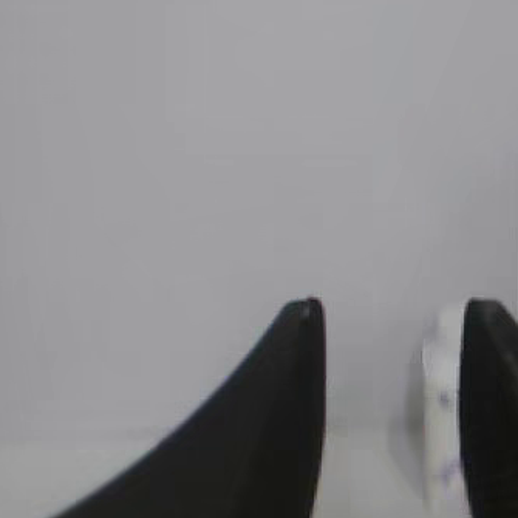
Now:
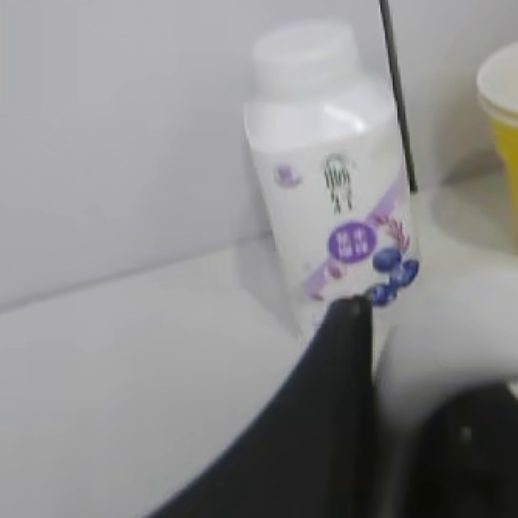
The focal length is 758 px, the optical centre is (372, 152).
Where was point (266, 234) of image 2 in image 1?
[413, 427]
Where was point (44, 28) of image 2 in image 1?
[315, 266]
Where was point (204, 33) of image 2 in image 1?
[406, 286]
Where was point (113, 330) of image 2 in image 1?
hidden
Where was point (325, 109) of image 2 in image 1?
hidden
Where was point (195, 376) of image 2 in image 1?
[355, 515]
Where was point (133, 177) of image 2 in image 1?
[337, 365]
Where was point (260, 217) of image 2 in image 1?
[410, 412]
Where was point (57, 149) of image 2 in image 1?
hidden
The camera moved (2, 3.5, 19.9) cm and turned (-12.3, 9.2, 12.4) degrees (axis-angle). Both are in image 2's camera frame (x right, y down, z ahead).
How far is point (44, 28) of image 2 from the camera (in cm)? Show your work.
Same point in image 1: (315, 266)
Lens distortion: small
Without the rotation = (315, 266) rotated by (12.3, -9.2, -12.4) degrees = (201, 127)
Parallax in x = 201 - 44 = 157 px
Pixels from centre = 201 - 372 = -171 px
Depth = (focal length * move right - pixels from centre * move ahead) / parallax = (758 * 2 - (-171) * 19.9) / 157 = (1516 - (-3402.9)) / 157 = 4918.9 / 157 = 31.3 cm
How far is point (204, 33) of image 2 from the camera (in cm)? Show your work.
Same point in image 1: (406, 286)
Lens distortion: small
Without the rotation = (406, 286) rotated by (12.3, -9.2, -12.4) degrees = (295, 126)
Parallax in y = 126 - 33 = 93 px
Pixels from centre = 126 - 152 = -26 px
Depth = (focal length * move down - pixels from centre * move ahead) / parallax = (758 * 3.5 - (-26) * 19.9) / 93 = (2653 - (-517.4)) / 93 = 3170.4 / 93 = 34.1 cm
